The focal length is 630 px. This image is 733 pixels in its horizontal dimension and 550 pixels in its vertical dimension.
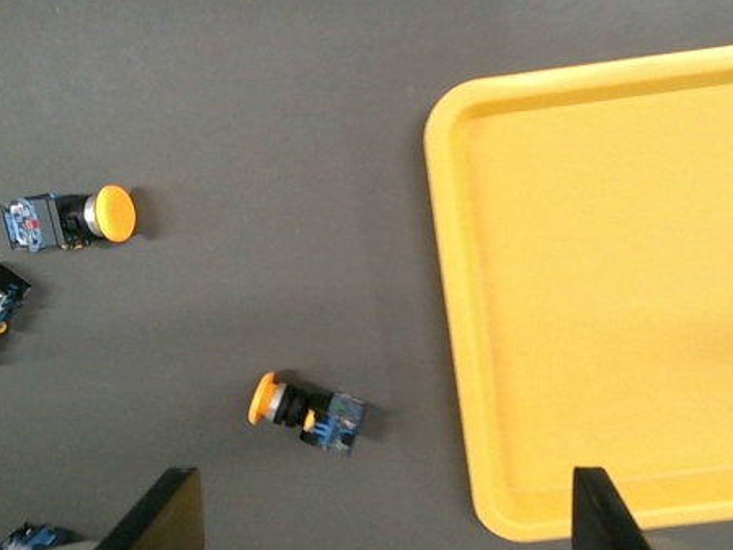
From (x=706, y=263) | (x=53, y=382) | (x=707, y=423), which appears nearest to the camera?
(x=706, y=263)

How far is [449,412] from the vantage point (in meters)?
0.48

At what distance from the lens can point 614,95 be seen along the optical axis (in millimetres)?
406

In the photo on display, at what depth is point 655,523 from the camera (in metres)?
0.46

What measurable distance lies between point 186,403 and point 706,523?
1.380 feet

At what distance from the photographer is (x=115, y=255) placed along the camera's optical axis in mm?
478

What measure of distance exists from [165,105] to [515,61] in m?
0.24

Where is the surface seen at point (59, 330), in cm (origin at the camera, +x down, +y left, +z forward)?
(4.2, 23.2, 49.7)

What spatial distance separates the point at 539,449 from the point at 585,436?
1.43 inches

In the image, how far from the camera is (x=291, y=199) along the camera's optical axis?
1.488ft

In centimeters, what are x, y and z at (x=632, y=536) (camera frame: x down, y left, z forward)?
(4.9, -5.0, 11.4)

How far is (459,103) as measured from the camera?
394mm

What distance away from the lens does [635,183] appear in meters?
0.42

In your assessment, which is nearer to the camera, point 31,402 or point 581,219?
point 581,219

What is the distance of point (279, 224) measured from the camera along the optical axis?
18.07 inches

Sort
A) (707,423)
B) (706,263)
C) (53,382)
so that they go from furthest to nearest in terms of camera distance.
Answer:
(53,382) → (707,423) → (706,263)

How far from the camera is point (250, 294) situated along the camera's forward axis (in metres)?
0.47

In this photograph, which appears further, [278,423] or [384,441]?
[384,441]

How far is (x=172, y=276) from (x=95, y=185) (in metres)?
0.08

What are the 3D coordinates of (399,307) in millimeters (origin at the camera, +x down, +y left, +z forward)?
(24, -25, 465)

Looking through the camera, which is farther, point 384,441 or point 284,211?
point 384,441

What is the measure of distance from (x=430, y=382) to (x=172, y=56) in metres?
0.29

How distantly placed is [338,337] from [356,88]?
0.18 metres
